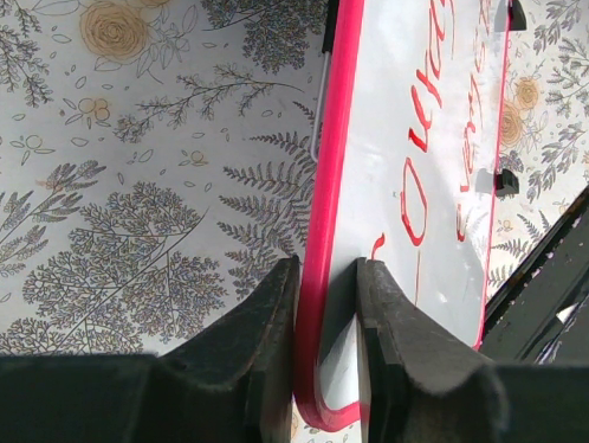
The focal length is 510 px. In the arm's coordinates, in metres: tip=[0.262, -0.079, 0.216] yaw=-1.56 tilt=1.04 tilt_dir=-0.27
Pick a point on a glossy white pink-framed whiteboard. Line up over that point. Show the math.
Glossy white pink-framed whiteboard: at (402, 211)
Where the gripper would land: (202, 264)
Offset right in the image ~ 0.035 m
Offset up in the image ~ 0.021 m
Image right, in the arm's axes = (cos(yaw), sin(yaw)) = (cos(-1.56), sin(-1.56)) = (0.011, -1.000)
Image up, in the arm's axes = (-sin(yaw), cos(yaw)) = (1.000, 0.011)
Move = offset right * image right + offset up * image up = 0.035 * (0.011, -1.000) + 0.021 * (1.000, 0.011) = (0.021, -0.035) m
Target = tip + move = (0.262, -0.079) + (0.021, -0.035) = (0.283, -0.114) m
Distance to move = sqrt(0.021**2 + (-0.035)**2) = 0.041 m
Lined up before moving (within 0.02 m)? 0.041 >= 0.02, so no
